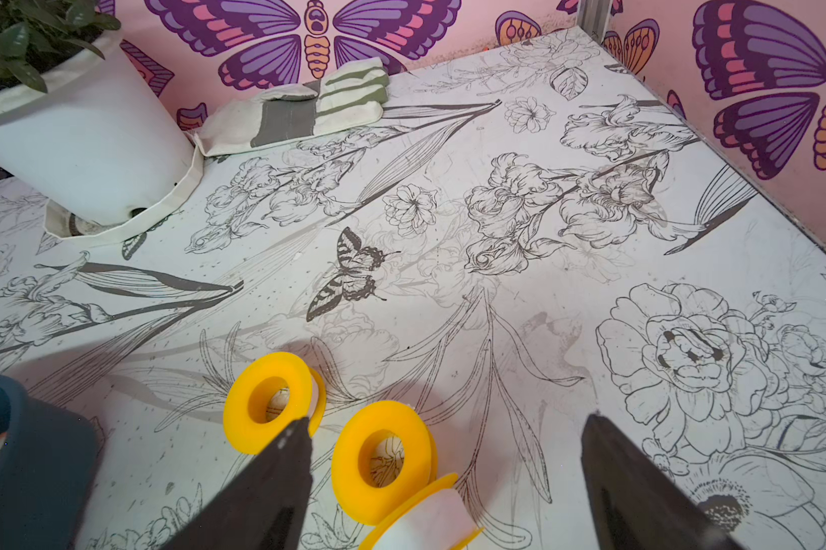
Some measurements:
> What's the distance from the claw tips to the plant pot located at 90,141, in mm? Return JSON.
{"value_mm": 412}
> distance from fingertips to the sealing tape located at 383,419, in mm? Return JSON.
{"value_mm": 128}
